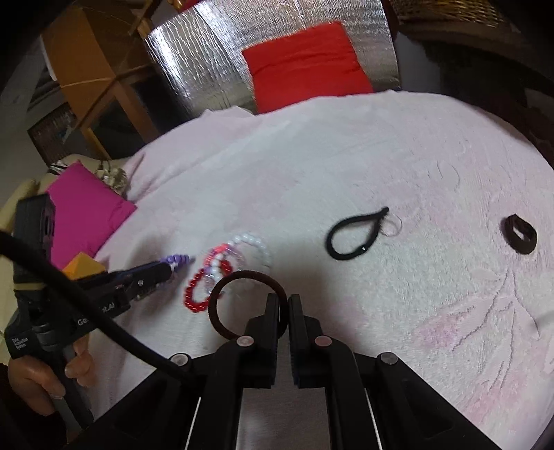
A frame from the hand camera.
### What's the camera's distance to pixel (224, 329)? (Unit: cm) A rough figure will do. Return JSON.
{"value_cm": 13}

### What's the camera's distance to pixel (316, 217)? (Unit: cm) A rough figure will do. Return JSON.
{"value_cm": 21}

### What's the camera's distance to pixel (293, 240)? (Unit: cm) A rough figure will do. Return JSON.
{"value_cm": 20}

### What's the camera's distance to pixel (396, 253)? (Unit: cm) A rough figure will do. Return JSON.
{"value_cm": 16}

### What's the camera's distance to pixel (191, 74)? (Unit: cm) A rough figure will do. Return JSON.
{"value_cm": 67}

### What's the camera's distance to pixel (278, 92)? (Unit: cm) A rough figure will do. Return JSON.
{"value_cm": 57}

